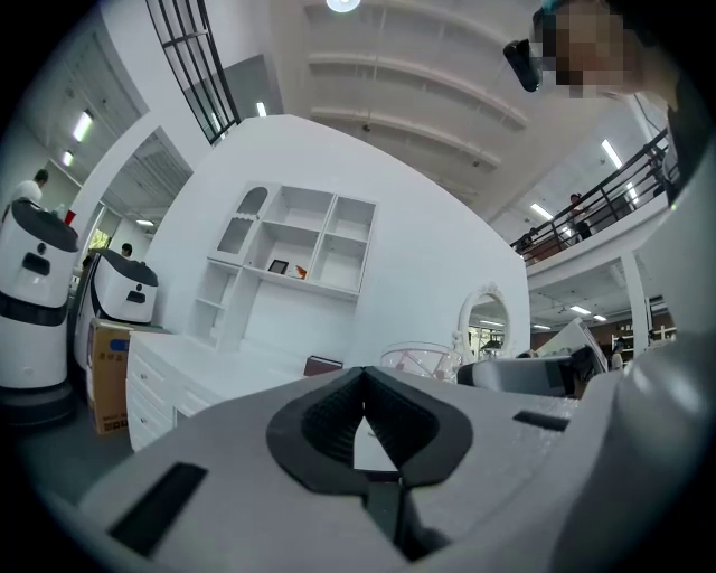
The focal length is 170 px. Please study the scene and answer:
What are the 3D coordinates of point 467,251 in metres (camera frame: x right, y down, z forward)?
(0.959, -0.305, 1.344)

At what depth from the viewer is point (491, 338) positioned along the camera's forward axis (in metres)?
1.172

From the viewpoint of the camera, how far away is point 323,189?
1332 mm

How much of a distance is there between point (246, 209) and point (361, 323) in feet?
3.627

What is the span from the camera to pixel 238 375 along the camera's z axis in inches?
36.27

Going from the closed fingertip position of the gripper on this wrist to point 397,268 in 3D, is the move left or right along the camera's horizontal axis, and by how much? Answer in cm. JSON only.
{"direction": "right", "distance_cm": 27.4}

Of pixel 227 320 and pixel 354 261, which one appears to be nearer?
pixel 227 320

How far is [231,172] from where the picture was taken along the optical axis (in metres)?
1.359

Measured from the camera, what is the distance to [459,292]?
1229mm

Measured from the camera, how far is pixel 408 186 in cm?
145.0

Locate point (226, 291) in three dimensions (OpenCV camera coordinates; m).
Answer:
(-0.980, 0.045, 1.063)

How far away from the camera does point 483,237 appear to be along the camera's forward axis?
1.420 meters

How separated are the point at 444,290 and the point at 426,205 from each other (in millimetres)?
805

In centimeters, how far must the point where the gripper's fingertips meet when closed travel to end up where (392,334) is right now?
104.4

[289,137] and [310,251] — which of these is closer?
[310,251]

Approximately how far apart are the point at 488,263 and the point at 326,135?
7.260ft

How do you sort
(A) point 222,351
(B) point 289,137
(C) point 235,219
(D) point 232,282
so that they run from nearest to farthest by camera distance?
(A) point 222,351 → (C) point 235,219 → (D) point 232,282 → (B) point 289,137

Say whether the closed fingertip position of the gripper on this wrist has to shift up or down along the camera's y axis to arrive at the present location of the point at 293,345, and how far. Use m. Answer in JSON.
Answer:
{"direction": "down", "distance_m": 0.335}

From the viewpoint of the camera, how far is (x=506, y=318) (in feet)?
4.010

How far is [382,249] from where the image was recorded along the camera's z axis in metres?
1.243

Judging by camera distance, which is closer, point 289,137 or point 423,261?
point 423,261

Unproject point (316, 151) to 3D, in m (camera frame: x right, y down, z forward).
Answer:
(-0.449, -1.393, 1.462)

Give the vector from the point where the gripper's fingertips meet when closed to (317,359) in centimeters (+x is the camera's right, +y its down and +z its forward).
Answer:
(-24.3, 36.3, 77.6)

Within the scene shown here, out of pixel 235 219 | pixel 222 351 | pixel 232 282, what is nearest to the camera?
pixel 222 351

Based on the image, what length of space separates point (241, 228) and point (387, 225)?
1.061 meters

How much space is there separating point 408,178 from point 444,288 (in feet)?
3.698

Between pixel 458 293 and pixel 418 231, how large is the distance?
0.600m
